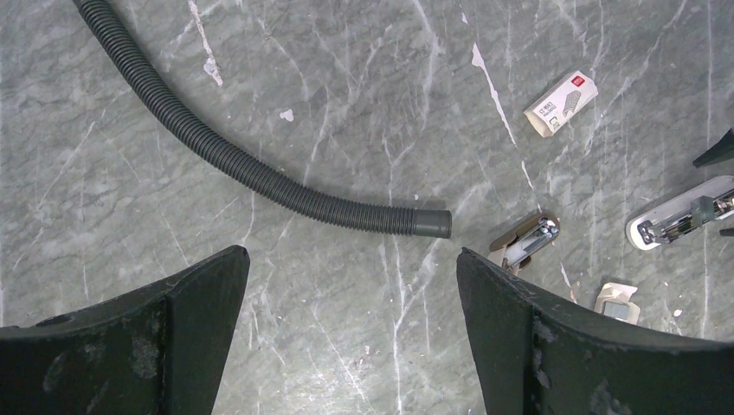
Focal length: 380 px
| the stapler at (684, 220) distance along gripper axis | 0.113 m |
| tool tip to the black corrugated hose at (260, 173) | 0.191 m |
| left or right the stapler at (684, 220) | Right |
